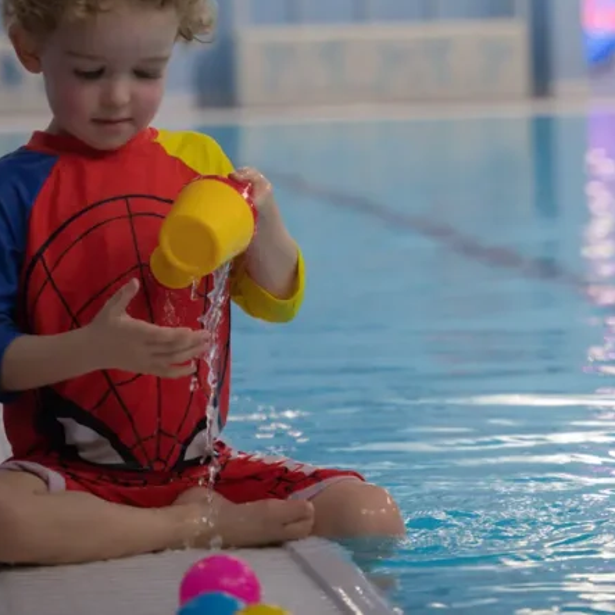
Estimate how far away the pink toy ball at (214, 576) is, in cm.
175.6
